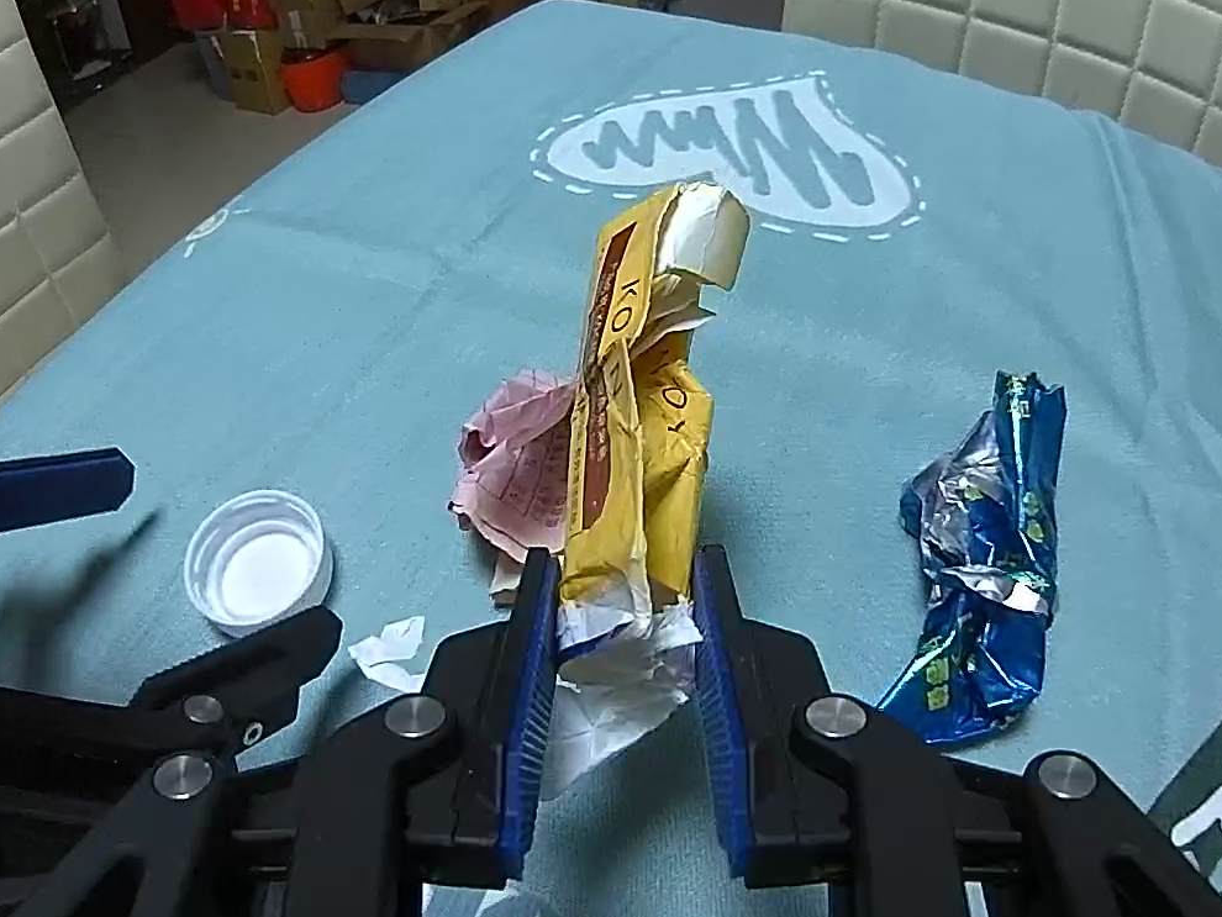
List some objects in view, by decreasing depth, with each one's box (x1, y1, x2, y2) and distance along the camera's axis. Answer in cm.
- orange bucket: [280, 51, 347, 112], 202.3 cm
- cardboard box: [217, 30, 288, 114], 199.8 cm
- cardboard box: [336, 2, 488, 72], 193.5 cm
- pink crumpled paper: [449, 369, 574, 564], 17.3 cm
- blue foil wrapper: [879, 373, 1066, 747], 16.0 cm

